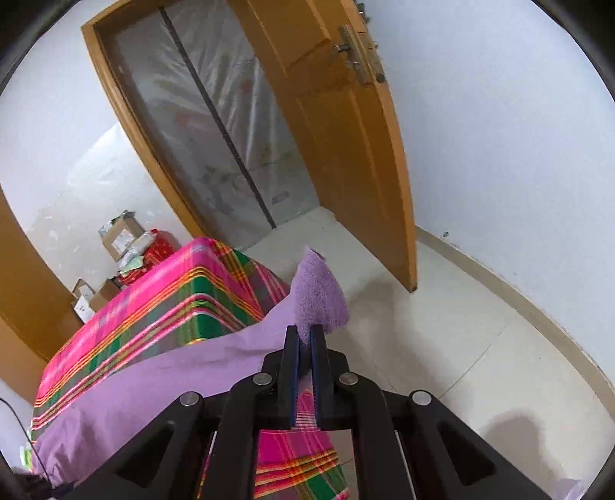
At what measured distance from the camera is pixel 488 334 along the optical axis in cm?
67.2

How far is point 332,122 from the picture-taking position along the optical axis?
31.07 inches

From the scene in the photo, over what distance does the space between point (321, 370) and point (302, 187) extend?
1691 mm

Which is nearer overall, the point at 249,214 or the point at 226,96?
the point at 226,96

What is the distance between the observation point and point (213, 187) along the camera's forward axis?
1.375 m

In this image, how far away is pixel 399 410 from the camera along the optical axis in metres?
0.065

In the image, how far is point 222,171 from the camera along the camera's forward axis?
4.429ft

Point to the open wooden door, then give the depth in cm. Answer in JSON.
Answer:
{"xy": [346, 154], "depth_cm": 85.4}

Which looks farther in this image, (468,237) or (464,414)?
(468,237)

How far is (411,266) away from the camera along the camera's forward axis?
2.833 ft

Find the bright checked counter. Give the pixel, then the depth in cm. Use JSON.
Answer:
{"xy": [154, 308], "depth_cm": 28.9}

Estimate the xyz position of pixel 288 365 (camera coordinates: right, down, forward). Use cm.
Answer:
(-0.7, 3.7, 8.5)

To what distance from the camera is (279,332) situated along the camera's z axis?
0.496 feet

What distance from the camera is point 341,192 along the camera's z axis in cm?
117.4

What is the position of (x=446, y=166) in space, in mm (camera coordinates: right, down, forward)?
(536, -391, 720)

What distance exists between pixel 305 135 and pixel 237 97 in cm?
51.5

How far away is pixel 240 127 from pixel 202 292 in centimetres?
136.1

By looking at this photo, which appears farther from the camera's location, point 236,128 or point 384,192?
point 236,128

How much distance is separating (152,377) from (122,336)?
0.179 meters
